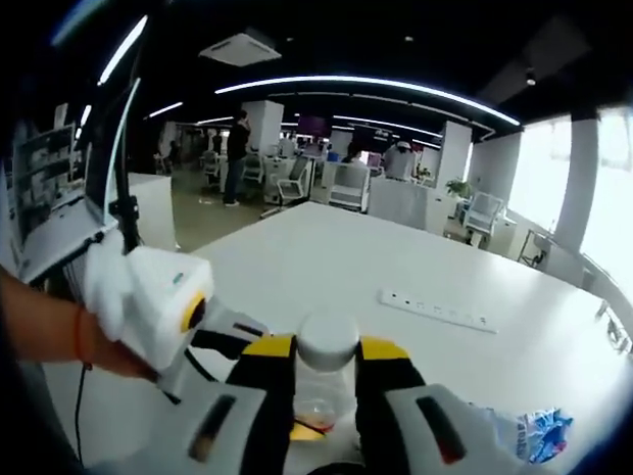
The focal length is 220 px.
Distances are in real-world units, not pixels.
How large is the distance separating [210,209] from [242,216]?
0.630 m

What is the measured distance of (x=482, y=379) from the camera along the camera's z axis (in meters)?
0.211

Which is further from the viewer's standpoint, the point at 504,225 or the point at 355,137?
the point at 355,137

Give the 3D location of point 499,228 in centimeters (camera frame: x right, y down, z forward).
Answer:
(252.0, -15.0, 216.3)

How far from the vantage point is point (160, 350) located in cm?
7.4

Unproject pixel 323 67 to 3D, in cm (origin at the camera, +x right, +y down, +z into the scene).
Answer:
(8.8, -310.2, 302.1)

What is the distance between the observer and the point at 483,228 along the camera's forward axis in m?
2.232

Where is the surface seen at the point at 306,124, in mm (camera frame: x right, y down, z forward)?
(-172, -1879, 3208)

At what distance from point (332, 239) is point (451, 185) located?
3.133 m

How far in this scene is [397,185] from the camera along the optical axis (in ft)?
4.301

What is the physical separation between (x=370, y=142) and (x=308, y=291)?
3.069 meters

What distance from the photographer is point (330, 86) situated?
3996 mm

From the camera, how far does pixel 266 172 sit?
3421 mm

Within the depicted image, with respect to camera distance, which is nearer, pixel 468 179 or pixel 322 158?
pixel 322 158

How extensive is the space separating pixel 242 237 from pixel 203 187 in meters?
4.470

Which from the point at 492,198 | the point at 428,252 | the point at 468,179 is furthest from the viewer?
the point at 468,179

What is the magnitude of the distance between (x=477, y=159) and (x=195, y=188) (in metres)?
7.071

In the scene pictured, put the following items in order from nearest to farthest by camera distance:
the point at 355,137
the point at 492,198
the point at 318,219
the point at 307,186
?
the point at 318,219, the point at 492,198, the point at 355,137, the point at 307,186

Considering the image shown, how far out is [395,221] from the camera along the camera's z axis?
4.344ft

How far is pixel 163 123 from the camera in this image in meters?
3.633

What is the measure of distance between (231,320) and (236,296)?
22.4cm

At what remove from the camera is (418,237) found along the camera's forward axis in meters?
0.795
